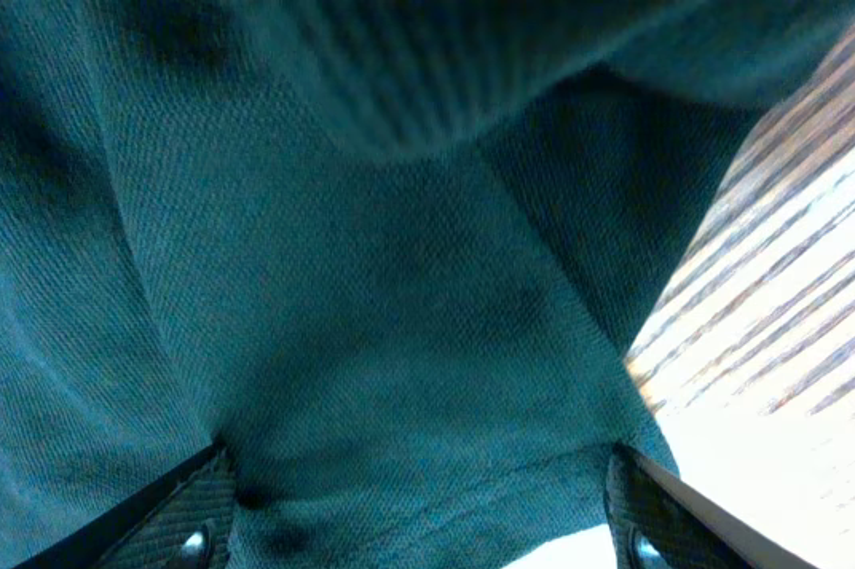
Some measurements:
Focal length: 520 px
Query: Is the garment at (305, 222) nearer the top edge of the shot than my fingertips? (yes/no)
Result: Yes
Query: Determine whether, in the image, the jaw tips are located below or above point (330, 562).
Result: Above
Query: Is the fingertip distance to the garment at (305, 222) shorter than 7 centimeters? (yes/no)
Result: Yes
